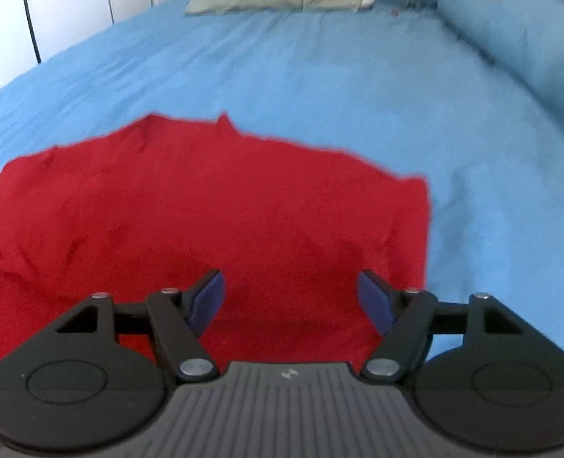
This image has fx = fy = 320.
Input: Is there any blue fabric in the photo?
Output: Yes, there is.
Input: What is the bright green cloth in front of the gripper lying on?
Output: The cloth in front of the gripper is red, not bright green, and it is lying on blue fabric.
Input: What depth would a depth sensor at the camera report for the point at (432, 180)?
Output: Depth: 20.5 cm.
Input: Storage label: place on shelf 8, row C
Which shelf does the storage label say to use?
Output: The label says to use shelf 8.
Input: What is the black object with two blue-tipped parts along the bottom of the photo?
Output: A robot gripper
